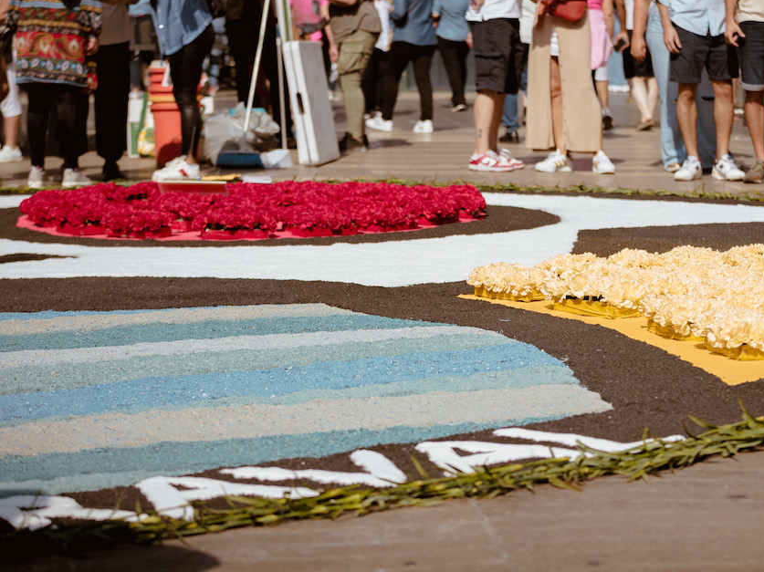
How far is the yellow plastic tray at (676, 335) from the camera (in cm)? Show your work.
Edge pixels: (647, 323), (702, 340)
True size ~ 21.0 cm
Size in pixels = sqrt((702 - 647)**2 + (340 - 323)**2) = 58 px
Focal length ~ 2600 px
Depth = focal length * true size / size in pixels = 2600 * 21.0 / 58 = 941.4 cm
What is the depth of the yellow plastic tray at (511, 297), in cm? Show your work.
Edge pixels: (474, 291), (545, 297)
True size ~ 29.9 cm
Size in pixels = sqrt((545 - 474)**2 + (297 - 291)**2) = 71 px
Depth = focal length * true size / size in pixels = 2600 * 29.9 / 71 = 1094.9 cm
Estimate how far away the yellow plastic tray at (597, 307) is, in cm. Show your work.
Edge pixels: (554, 303), (641, 313)
True size ~ 34.6 cm
Size in pixels = sqrt((641 - 554)**2 + (313 - 303)**2) = 88 px
Depth = focal length * true size / size in pixels = 2600 * 34.6 / 88 = 1022.3 cm
